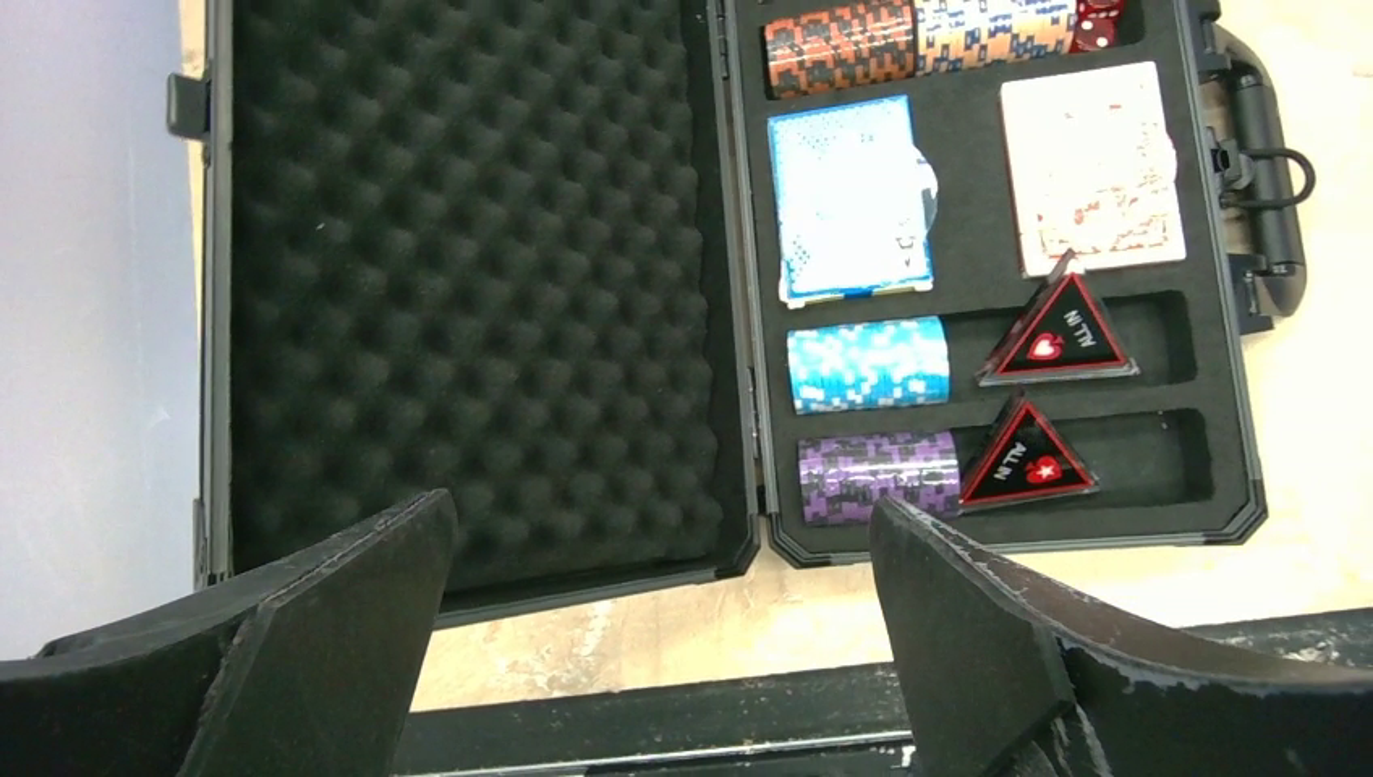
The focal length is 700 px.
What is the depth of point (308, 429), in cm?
23.5
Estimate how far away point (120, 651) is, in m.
0.066
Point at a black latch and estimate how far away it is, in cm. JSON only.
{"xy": [188, 89], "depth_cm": 21.2}
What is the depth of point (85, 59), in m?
0.433
